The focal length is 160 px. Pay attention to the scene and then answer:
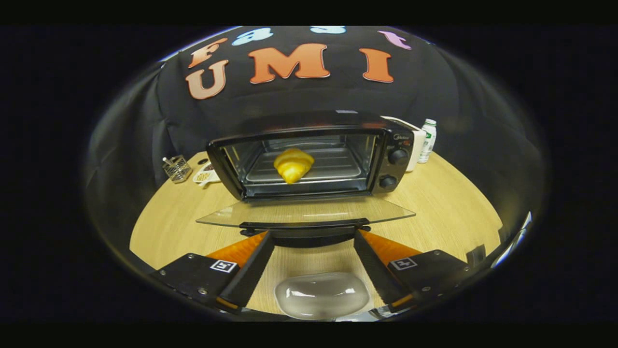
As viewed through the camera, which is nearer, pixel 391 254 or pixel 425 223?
pixel 391 254

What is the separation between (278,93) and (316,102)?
20.9 cm

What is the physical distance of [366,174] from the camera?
0.308 m

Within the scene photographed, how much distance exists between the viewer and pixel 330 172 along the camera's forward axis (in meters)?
0.335

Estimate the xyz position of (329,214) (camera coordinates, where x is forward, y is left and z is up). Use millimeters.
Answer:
(331, -36, -83)

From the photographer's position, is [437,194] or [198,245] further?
[437,194]

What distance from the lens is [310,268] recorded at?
8.84 inches

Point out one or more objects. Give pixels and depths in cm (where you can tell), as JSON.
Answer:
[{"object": "small wire basket", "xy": [177, 168]}, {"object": "white box", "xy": [416, 147], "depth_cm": 37.6}, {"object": "wooden table", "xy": [444, 208], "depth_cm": 30.2}, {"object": "black toaster oven", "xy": [309, 157], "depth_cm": 33.1}]

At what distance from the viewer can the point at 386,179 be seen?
0.294 m

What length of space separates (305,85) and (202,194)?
28.72 inches

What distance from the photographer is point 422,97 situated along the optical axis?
2.156ft

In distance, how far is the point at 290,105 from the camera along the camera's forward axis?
747 mm

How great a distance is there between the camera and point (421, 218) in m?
0.289

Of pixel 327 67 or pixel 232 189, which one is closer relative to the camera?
pixel 232 189

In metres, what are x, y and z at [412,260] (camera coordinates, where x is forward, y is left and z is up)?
(0.074, -0.064, -0.059)

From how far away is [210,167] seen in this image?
22.64 inches

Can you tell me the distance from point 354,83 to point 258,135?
2.332 feet

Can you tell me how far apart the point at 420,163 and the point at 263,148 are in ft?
1.865
